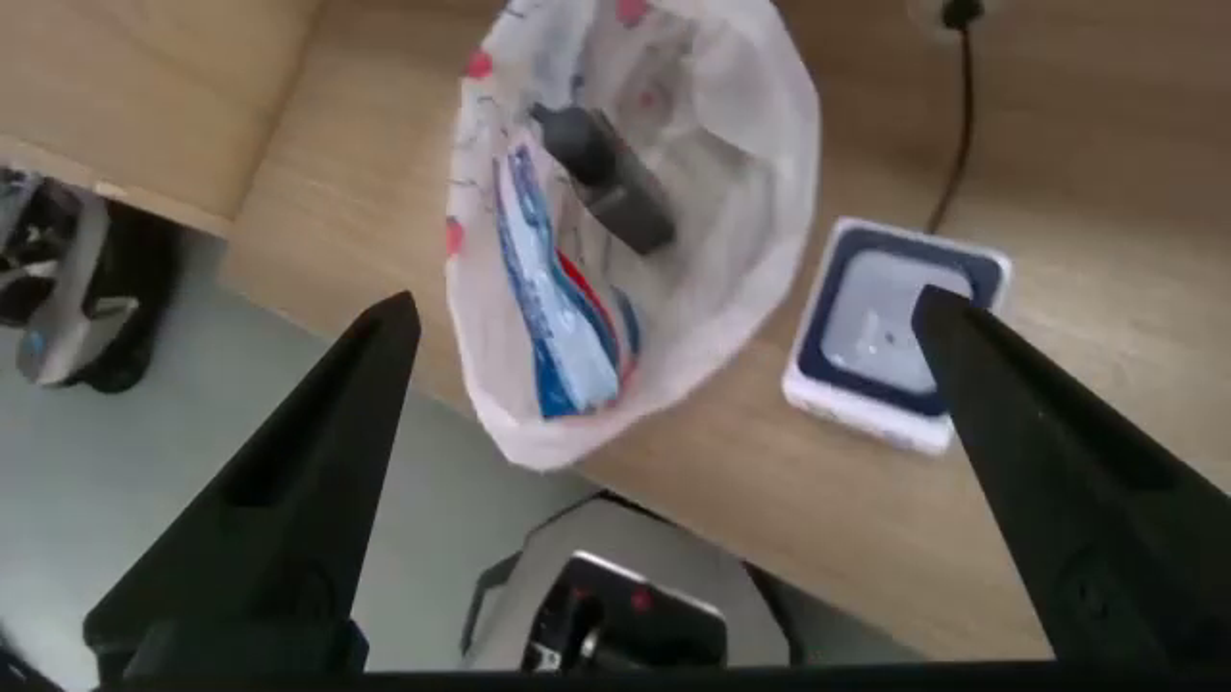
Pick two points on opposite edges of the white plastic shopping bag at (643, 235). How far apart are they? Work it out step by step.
Actual size ≈ 21.7 cm
Opposite edges: (449, 235), (806, 235)
Size in pixels = 806 − 449 = 357 px
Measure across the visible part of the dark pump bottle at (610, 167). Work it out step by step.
Actual size ≈ 4.2 cm
Opposite edges: (580, 193), (632, 150)
Size in pixels = √((632 − 580)² + (193 − 150)²) = 67 px
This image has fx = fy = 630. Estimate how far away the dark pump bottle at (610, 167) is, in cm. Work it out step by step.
Distance from the camera = focal length × actual size ÷ size in pixels = 630 × 4.2 ÷ 67 = 39.5 cm
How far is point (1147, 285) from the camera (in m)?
0.345
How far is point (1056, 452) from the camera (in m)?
0.084
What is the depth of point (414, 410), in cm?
144.3
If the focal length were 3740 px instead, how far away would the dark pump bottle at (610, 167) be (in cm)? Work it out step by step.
Distance from the camera = focal length × actual size ÷ size in pixels = 3740 × 4.2 ÷ 67 = 234.4 cm
